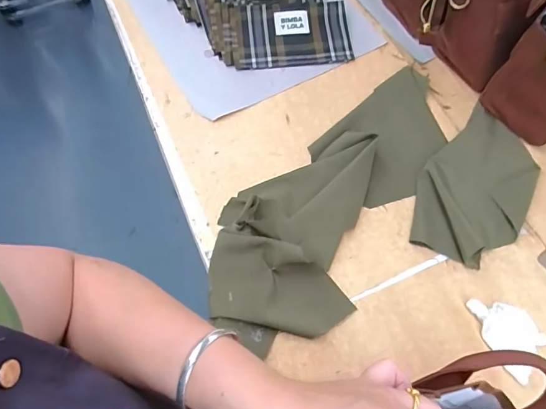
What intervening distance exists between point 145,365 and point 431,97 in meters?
0.60

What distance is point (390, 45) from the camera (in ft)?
2.35

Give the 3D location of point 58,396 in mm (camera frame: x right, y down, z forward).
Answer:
(-105, 94, 197)

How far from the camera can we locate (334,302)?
53.6 cm

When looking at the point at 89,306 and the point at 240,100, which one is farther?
the point at 240,100

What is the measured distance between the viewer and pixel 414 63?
2.271 ft

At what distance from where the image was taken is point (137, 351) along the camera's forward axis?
25.8cm

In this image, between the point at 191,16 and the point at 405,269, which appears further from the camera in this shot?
the point at 191,16

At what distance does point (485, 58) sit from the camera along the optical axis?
63.0cm

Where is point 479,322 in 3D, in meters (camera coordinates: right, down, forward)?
(0.270, 0.154, 0.516)

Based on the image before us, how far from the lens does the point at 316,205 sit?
1.893 feet

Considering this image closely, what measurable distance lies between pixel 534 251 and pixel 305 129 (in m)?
0.38

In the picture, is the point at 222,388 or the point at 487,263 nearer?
the point at 222,388

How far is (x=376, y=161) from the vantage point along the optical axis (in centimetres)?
60.1

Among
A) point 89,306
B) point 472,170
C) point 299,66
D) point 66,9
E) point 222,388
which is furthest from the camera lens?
point 66,9

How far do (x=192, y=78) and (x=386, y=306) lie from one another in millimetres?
514

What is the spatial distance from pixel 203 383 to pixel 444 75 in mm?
649

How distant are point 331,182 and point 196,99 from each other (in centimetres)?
30.4

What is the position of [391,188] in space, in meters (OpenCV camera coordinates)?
(0.178, -0.024, 0.599)

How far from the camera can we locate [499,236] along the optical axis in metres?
0.56

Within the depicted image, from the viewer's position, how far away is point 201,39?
73.9 centimetres

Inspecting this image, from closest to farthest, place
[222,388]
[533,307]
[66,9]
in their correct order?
[222,388]
[533,307]
[66,9]

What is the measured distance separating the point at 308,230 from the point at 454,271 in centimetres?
21.2
